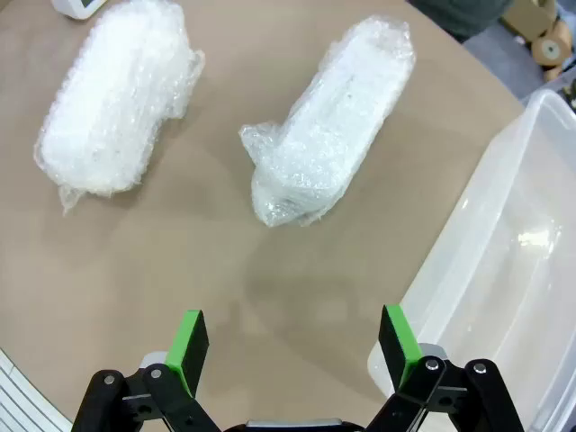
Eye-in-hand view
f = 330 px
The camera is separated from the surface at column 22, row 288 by 22.5 cm.
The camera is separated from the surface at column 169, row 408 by 7.7 cm.
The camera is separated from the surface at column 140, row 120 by 21.0 cm.
